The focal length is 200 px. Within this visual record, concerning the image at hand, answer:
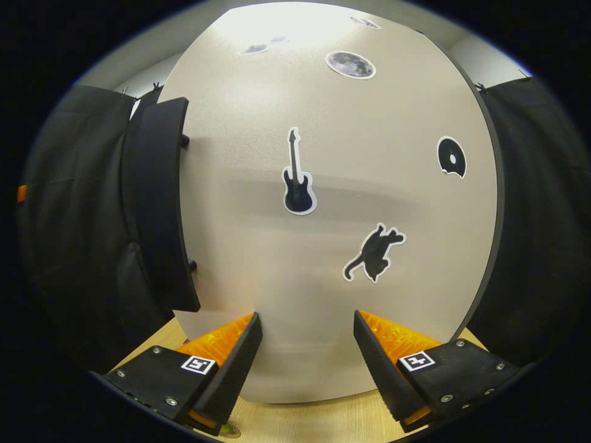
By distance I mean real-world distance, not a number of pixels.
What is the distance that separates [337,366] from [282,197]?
218mm

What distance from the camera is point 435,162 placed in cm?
12.4

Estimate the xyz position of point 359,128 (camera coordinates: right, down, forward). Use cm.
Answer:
(4.3, -7.2, 11.5)

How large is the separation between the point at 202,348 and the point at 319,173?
0.137 metres

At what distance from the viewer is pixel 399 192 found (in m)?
0.126

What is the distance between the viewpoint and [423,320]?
0.521 feet

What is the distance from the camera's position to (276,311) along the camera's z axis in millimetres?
138

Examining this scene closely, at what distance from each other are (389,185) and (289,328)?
0.498 feet

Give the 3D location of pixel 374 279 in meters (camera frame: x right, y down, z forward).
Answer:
(0.062, 0.052, 0.139)

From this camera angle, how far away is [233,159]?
0.374ft

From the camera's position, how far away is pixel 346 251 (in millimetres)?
132

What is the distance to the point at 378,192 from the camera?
0.125 meters

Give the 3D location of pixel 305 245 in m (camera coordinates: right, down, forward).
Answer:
(0.006, 0.018, 0.129)

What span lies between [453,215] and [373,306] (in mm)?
119

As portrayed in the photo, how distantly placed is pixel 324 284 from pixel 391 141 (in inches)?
5.09

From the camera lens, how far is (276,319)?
0.460 feet

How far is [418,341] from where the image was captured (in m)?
0.072

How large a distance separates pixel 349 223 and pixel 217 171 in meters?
0.095
